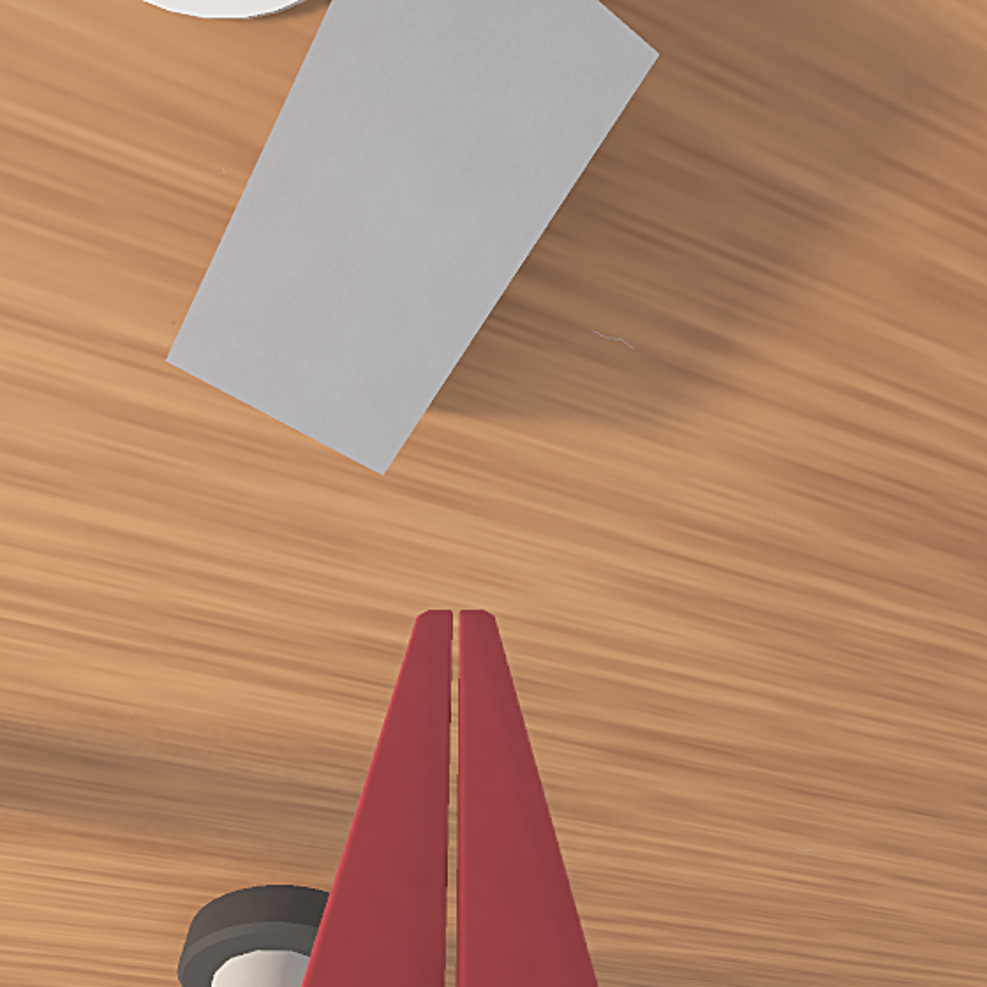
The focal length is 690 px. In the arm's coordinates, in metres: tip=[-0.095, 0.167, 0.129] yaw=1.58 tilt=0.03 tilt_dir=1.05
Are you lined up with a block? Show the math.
Block: pixel (400, 205)
Going straight down, the gripper lands at: (447, 355)
Offset right in the image ≈ -0.011 m
Offset up in the image ≈ 0.046 m
Image right, in the arm's axes = (cos(yaw), sin(yaw)) = (cos(1.58), sin(1.58)) = (-0.009, 1.000)
Image up, in the arm's axes = (-sin(yaw), cos(yaw)) = (-1.000, -0.009)
Move = offset right × image right + offset up × image up = -0.011 × (-0.009, 1.000) + 0.046 × (-1.000, -0.009) = (-0.046, -0.011) m
New position = tip + move = (-0.095, 0.167) + (-0.046, -0.011) = (-0.141, 0.156) m
Length of the move = √((-0.046)² + (-0.011)²) = 0.047 m
Lined up (within 0.02 m)? 0.047 ≥ 0.02, so no
